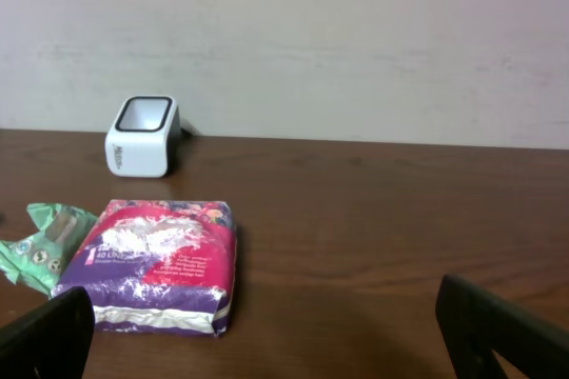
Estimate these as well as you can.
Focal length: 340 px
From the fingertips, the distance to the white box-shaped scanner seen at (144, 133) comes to 42.1 centimeters.
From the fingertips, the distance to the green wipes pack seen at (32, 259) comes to 27.5 centimeters.
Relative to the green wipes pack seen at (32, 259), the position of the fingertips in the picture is lower.
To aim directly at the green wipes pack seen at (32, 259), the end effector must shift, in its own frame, down.
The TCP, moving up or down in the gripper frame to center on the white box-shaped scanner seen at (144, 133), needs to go 5.5 centimeters down.
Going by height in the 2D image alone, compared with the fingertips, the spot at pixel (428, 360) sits lower.
